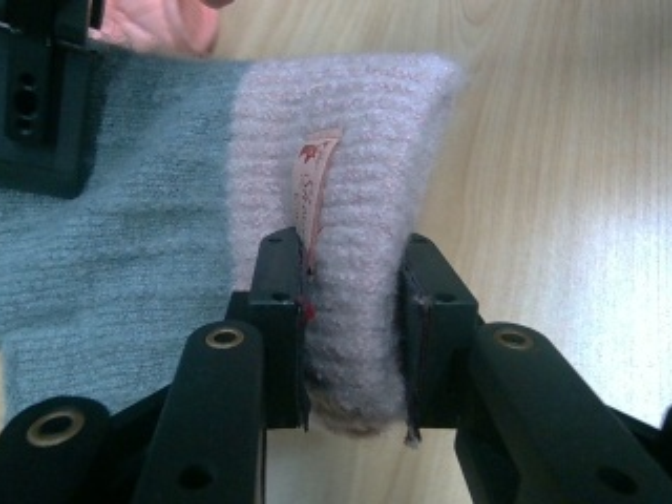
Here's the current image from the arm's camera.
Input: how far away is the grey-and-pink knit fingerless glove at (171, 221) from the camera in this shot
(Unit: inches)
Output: 4.8 inches
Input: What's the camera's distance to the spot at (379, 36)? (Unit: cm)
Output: 24.7 centimetres
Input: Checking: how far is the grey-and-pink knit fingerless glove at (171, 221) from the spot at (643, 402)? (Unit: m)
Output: 0.156 metres
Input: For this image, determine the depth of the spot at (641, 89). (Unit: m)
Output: 0.200 metres
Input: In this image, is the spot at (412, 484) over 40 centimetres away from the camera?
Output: no
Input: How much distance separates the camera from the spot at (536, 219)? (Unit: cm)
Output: 18.5 centimetres
